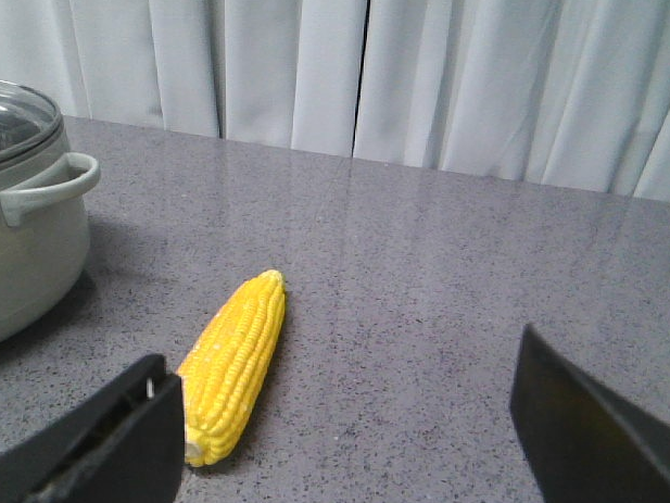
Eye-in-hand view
**Which is further into the scene, the corn @ column 235, row 364 or the spot at column 404, row 218?**
Ranking the corn @ column 235, row 364 and the spot at column 404, row 218 by depth, the farther comes out as the spot at column 404, row 218.

**Which is further into the scene, the spot at column 356, row 50 or the spot at column 118, row 237?**
Ranking the spot at column 356, row 50 and the spot at column 118, row 237 by depth, the farther comes out as the spot at column 356, row 50.

**Which is further into the scene, the spot at column 450, row 92 or the spot at column 169, row 300?**
Ranking the spot at column 450, row 92 and the spot at column 169, row 300 by depth, the farther comes out as the spot at column 450, row 92.

**Which is further into the scene, the spot at column 72, row 460 or the spot at column 646, row 117?**
Ranking the spot at column 72, row 460 and the spot at column 646, row 117 by depth, the farther comes out as the spot at column 646, row 117.

